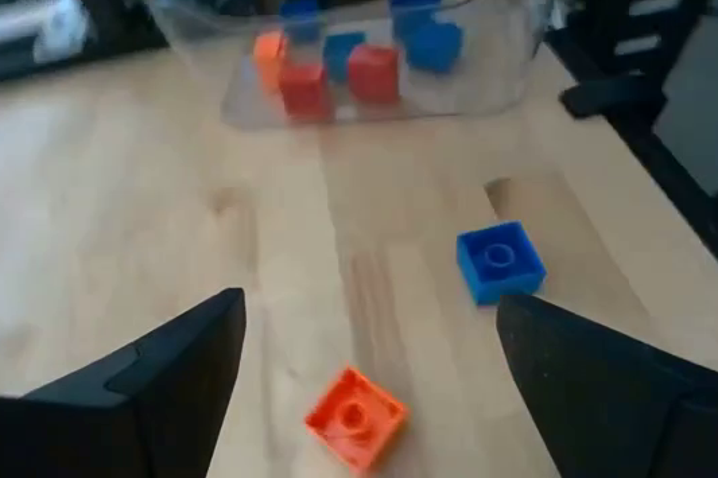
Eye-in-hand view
**If the small red block at <373, 61> should be pushed toward the small blue block at <503, 268>, do the fingers go on its left or right side in the camera image?**
left

**If the gripper were lined up over the small blue block at <503, 268> but meant to reach the small orange block at <356, 418>, which way should it shift in the image, right or left?**
left

**If you read the image row by row starting at the bottom edge, which of the small orange block at <356, 418> or the small blue block at <503, 268> comes up first?**
the small orange block

**Would it be incorrect to say the small red block at <373, 61> sits farther from the lens than the small orange block at <356, 418>?**
no

